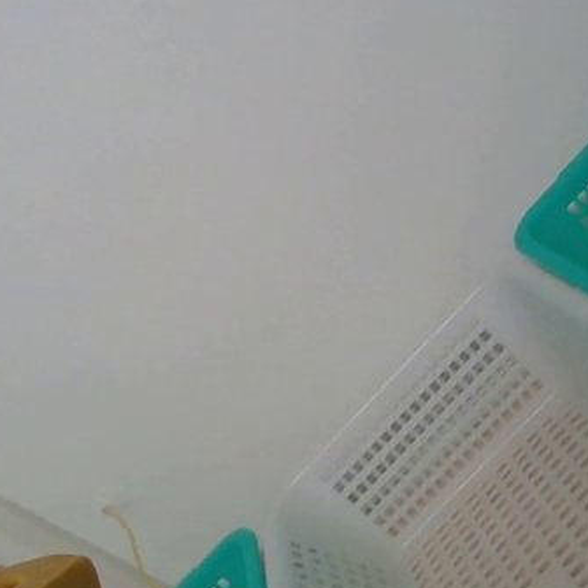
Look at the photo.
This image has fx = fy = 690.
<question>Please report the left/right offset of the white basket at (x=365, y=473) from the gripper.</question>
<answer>0.9 in to the left</answer>
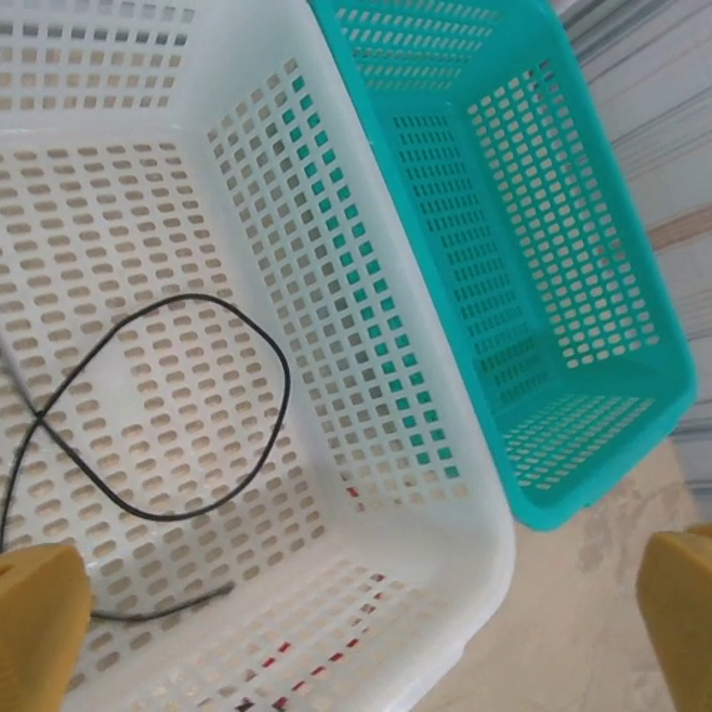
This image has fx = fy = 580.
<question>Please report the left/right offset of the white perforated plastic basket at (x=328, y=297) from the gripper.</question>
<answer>0.6 in to the left</answer>
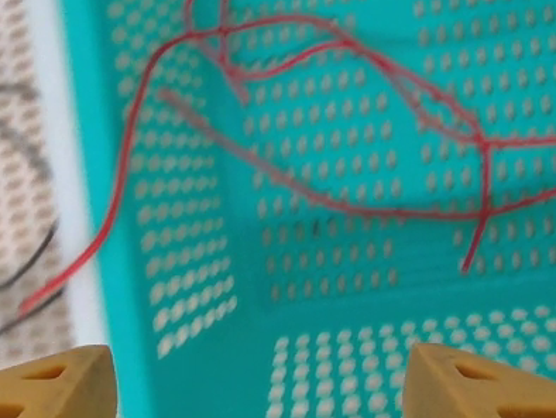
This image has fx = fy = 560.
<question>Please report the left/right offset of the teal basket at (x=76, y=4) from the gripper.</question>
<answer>2.8 in to the left</answer>
